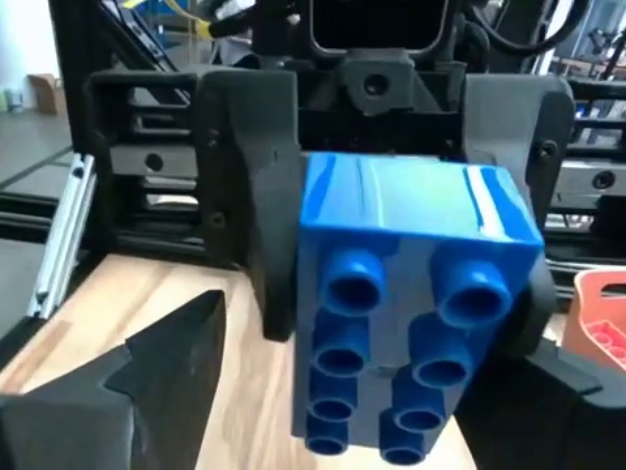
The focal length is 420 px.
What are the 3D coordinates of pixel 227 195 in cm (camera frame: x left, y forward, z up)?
(2.7, 13.1, 1.2)

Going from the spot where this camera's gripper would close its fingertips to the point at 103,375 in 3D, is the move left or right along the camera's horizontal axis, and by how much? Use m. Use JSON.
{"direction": "left", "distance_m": 0.036}

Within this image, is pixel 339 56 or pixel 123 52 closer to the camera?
pixel 339 56

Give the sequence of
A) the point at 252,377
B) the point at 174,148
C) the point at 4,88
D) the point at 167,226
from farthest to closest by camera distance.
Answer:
1. the point at 4,88
2. the point at 167,226
3. the point at 252,377
4. the point at 174,148

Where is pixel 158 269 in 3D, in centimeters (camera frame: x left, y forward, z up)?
(16.0, 43.0, -3.6)

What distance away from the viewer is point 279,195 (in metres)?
0.09

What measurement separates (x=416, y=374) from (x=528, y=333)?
1.8 cm

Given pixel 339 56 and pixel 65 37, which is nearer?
pixel 339 56

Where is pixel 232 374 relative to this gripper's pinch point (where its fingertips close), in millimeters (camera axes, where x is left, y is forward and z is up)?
(66, 211, -87)

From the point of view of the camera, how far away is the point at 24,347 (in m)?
0.32

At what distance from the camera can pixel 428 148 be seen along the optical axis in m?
0.14

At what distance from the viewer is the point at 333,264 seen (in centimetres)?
6.1

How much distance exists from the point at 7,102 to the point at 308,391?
4.34m

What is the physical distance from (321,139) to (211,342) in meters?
0.08

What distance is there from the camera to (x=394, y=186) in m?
0.07

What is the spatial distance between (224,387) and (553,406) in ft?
0.92

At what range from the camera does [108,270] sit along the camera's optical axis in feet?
1.37

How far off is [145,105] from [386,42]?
87 millimetres

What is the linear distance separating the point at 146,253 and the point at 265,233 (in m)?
0.40

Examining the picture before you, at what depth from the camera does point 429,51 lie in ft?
0.48

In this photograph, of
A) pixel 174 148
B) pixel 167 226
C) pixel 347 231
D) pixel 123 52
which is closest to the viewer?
pixel 347 231

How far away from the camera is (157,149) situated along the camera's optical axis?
0.14 meters

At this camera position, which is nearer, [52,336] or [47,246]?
[52,336]

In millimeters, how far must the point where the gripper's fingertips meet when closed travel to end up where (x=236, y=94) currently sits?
63

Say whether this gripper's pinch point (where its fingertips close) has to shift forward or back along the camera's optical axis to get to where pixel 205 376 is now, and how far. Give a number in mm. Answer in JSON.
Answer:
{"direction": "back", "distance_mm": 20}

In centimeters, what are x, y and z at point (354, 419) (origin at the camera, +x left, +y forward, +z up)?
(-0.8, 8.6, -3.7)

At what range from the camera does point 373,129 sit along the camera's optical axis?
0.460 feet
